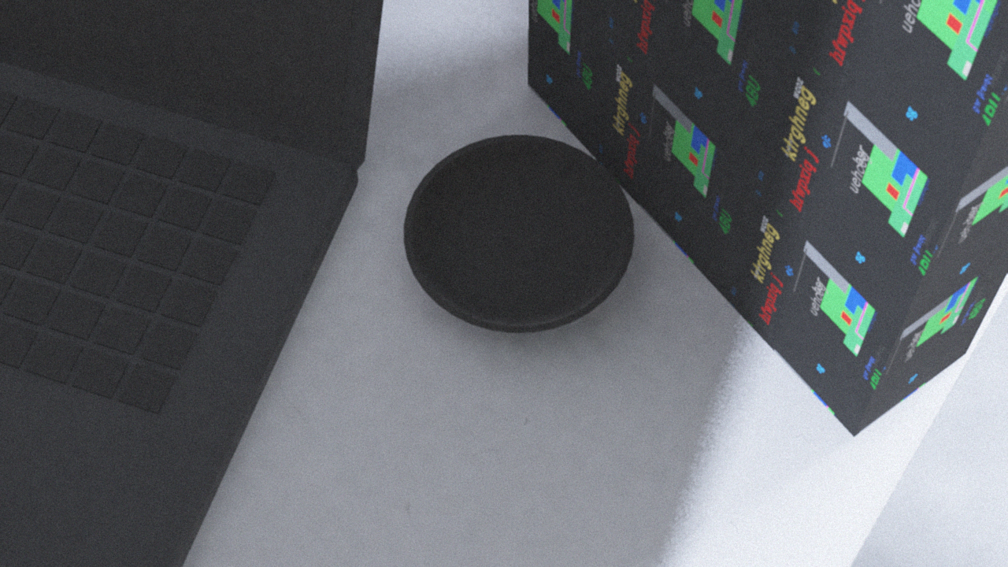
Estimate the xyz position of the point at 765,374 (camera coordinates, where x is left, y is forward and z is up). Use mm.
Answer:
(-99, 643, -34)

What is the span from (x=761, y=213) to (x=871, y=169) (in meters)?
0.081

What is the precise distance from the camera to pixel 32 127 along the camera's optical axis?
26.92 inches

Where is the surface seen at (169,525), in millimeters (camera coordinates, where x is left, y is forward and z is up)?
(119, 602, -86)

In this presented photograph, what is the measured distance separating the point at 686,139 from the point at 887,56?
14.3 cm

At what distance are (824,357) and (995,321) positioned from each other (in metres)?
0.795

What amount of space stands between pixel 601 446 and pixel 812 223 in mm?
123

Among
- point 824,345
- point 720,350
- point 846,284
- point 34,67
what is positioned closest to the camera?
point 846,284

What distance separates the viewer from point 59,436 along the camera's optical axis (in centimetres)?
61.9

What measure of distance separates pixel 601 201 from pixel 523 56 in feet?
0.287

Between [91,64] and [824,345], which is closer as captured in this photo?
[824,345]

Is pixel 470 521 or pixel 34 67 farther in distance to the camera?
pixel 34 67

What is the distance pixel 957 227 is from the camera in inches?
19.89

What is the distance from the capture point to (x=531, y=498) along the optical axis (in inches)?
24.37

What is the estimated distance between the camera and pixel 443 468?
0.625 metres

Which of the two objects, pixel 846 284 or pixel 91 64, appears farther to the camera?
pixel 91 64

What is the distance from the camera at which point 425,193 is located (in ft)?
2.166

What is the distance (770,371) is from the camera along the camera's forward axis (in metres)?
0.644

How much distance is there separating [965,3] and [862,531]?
0.797 ft

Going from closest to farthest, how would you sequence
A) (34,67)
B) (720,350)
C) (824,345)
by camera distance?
1. (824,345)
2. (720,350)
3. (34,67)

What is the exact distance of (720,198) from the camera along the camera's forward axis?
61.3 centimetres

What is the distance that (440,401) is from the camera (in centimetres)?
63.8

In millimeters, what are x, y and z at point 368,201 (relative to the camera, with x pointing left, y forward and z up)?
(55, 681, 33)
